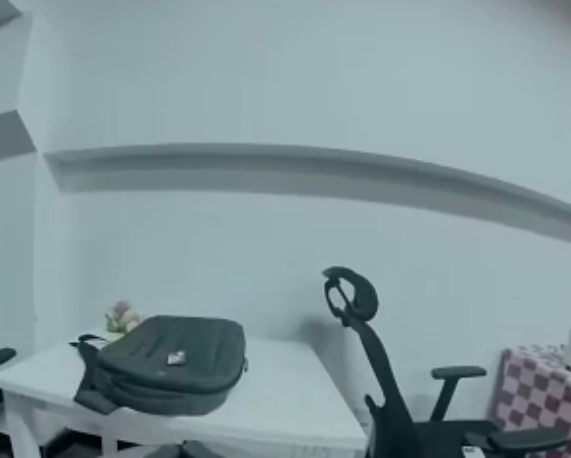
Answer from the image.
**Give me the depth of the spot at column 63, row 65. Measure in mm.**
Approximately 1056 mm.

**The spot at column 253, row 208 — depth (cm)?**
Approximately 127 cm.

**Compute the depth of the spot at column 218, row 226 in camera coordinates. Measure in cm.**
Approximately 123 cm.

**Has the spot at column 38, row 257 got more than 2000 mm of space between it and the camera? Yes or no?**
No.

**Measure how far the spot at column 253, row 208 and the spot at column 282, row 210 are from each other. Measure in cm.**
Approximately 12 cm.

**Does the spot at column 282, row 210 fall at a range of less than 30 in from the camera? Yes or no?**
No.

